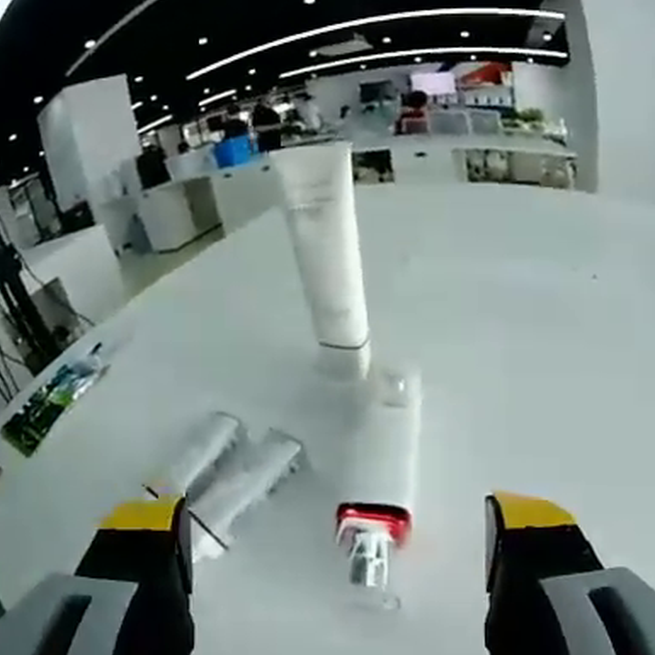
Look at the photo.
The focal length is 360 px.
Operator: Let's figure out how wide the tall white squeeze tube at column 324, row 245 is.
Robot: Just about 4.7 centimeters.
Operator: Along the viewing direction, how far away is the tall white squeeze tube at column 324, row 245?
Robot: 23.8 centimeters.
